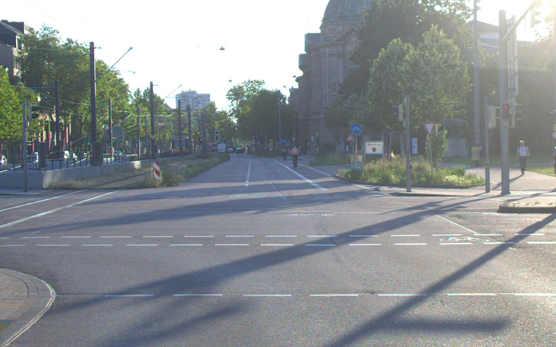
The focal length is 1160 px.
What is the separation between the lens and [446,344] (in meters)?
9.07

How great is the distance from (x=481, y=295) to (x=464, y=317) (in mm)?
1757

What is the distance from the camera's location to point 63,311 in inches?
429

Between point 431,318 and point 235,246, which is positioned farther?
point 235,246

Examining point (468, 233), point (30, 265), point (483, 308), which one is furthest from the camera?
point (468, 233)

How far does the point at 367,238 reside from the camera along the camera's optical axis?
19623 millimetres

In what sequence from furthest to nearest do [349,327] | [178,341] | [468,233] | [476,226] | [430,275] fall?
[476,226] > [468,233] > [430,275] > [349,327] > [178,341]

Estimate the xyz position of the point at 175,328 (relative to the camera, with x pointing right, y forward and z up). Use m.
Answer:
(-0.87, 9.80, -1.31)

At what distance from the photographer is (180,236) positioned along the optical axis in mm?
20159

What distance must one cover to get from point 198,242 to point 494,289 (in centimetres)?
713

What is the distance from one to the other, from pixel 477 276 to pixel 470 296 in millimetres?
1939

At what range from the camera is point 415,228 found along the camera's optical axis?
2177 centimetres

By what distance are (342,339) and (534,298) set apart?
334cm

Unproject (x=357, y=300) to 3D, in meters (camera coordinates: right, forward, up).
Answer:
(0.80, 11.66, -1.28)

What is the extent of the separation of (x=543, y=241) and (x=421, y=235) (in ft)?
7.45

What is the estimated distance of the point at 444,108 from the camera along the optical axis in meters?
55.4

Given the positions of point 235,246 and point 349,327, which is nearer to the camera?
point 349,327

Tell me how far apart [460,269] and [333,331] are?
17.5 ft

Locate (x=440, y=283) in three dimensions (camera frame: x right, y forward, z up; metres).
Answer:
(1.85, 13.16, -1.25)

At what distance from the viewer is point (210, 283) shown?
13155mm

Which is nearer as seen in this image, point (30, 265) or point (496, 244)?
point (30, 265)

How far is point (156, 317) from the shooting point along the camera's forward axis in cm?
1047

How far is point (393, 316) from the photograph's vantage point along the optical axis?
10.6 metres
